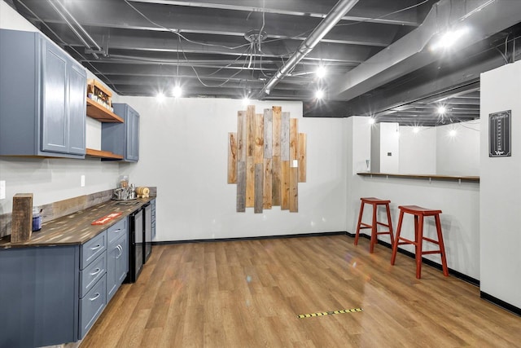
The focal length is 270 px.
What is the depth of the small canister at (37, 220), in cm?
217.3
